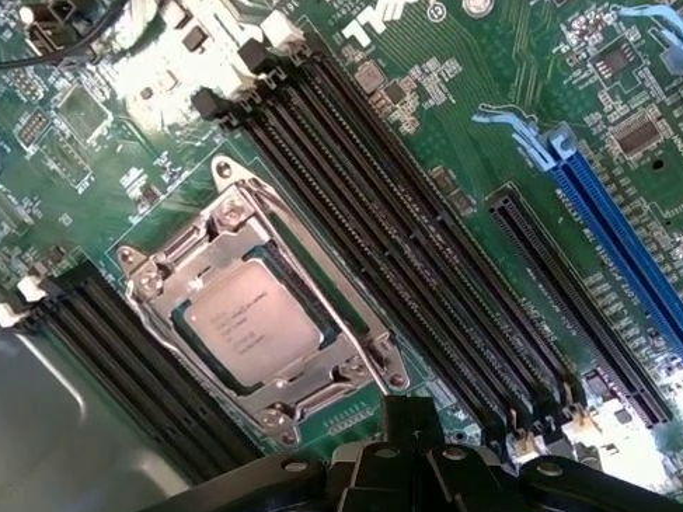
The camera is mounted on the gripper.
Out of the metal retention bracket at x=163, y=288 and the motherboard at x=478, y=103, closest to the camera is the motherboard.
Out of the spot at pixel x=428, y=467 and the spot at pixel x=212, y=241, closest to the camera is the spot at pixel x=428, y=467.
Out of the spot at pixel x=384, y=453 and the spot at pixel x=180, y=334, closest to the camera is the spot at pixel x=384, y=453.
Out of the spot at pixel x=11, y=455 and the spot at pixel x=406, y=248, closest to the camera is the spot at pixel x=406, y=248.
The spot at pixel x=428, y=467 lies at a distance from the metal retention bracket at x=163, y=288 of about 13 cm.
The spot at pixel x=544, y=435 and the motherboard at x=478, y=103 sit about 11 cm from each other.
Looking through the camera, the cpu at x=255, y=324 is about 20 cm away.
